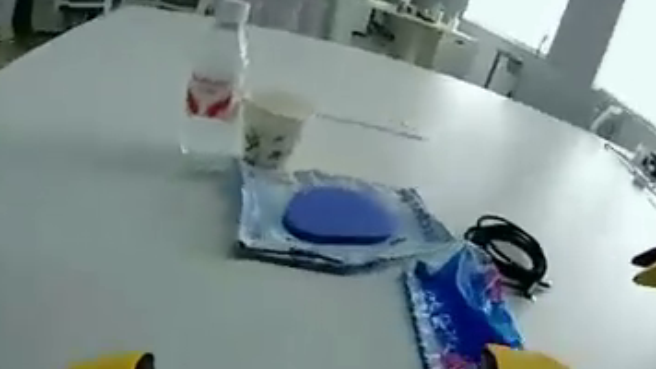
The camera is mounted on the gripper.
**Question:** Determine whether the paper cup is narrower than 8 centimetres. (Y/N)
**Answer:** Y

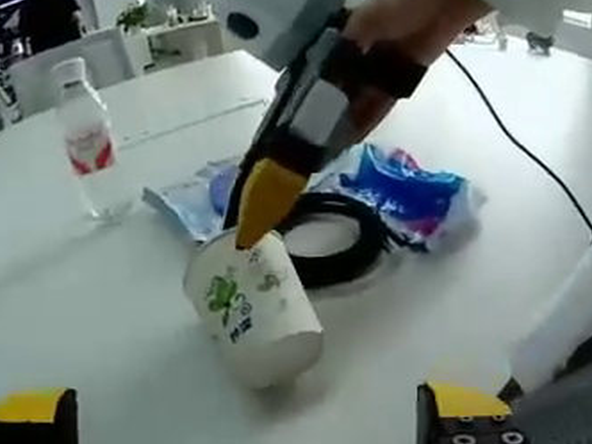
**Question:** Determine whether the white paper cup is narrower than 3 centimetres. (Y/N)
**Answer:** N

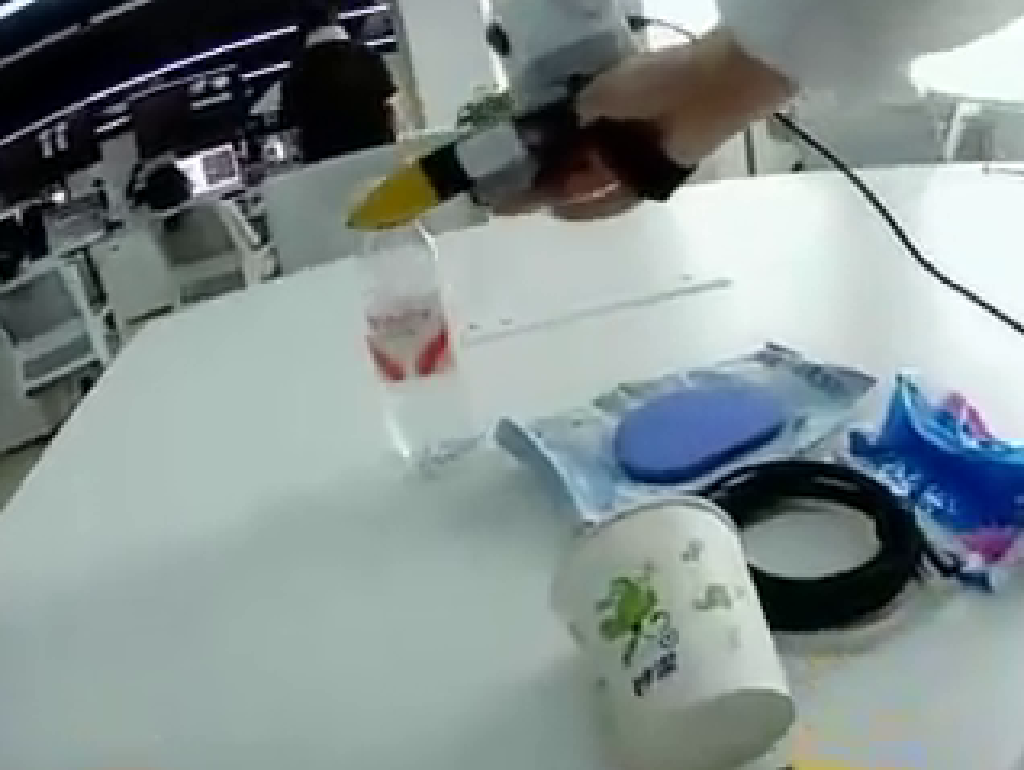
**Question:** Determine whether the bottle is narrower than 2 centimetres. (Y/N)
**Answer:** N

